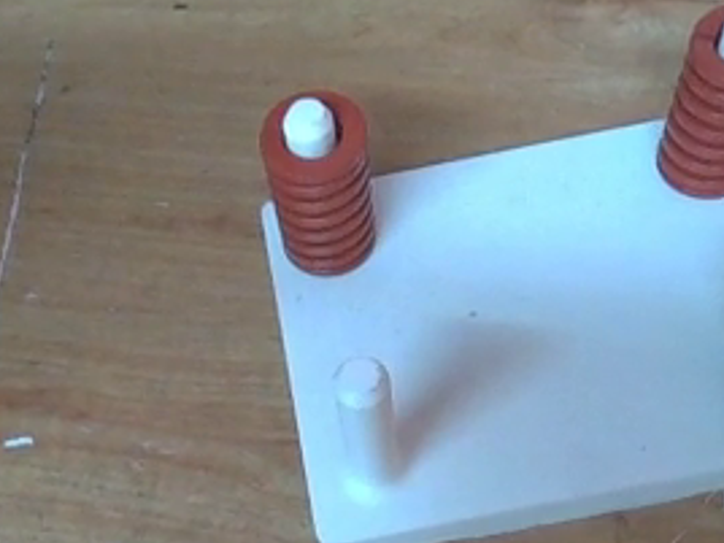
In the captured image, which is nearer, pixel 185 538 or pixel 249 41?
pixel 185 538

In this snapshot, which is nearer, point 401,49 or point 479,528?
point 479,528

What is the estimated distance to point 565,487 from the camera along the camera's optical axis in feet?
0.945

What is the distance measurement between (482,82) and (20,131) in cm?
17.0

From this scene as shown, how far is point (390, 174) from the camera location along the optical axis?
368 mm

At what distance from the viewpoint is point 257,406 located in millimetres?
324

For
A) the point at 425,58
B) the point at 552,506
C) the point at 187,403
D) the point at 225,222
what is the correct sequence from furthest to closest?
the point at 425,58 > the point at 225,222 > the point at 187,403 > the point at 552,506

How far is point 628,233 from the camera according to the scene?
330 mm

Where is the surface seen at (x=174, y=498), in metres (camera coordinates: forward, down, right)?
(0.310, 0.069, -0.057)

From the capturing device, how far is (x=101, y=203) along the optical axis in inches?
14.61

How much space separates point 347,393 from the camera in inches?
9.58

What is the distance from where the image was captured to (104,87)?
0.400 m

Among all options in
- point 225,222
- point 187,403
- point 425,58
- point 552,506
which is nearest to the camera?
point 552,506

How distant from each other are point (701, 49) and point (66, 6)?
0.810 feet

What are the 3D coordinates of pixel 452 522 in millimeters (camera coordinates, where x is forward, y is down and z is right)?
(286, 69, 25)

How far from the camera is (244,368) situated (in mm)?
332

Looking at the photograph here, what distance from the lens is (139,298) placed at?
0.349m

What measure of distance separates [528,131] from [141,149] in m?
0.136

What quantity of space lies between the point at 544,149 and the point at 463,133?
35 mm

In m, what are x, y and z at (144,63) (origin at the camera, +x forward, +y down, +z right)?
(0.405, -0.078, -0.083)

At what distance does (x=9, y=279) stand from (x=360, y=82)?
0.143 metres

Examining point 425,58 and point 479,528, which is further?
point 425,58

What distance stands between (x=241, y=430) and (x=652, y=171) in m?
0.152
